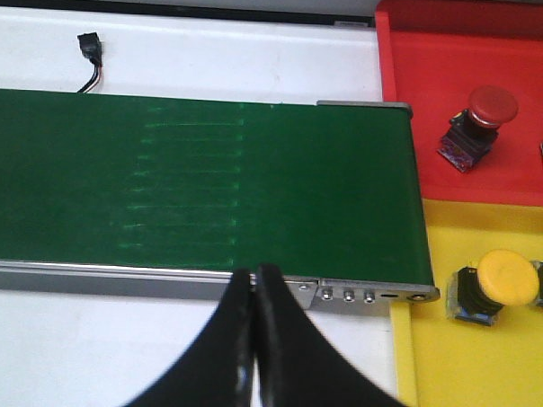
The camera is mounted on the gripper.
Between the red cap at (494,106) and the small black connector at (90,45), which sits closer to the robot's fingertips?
The red cap

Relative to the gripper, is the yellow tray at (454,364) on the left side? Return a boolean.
False

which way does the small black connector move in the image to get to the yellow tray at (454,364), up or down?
Down

